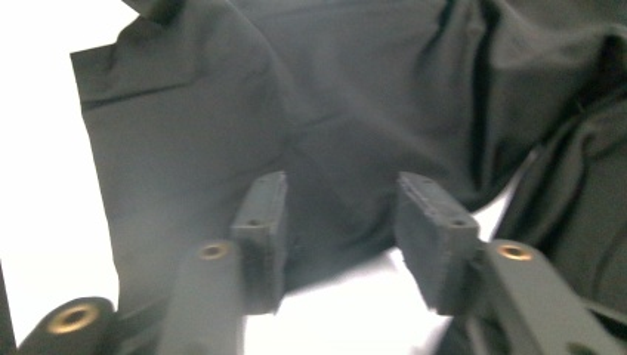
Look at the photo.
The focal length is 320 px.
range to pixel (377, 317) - 11 cm
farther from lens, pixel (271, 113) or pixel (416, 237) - pixel (271, 113)
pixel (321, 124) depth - 16 cm
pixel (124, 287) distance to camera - 11 cm
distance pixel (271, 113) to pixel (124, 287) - 10 cm
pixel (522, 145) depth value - 14 cm
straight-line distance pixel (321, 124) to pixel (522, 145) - 9 cm
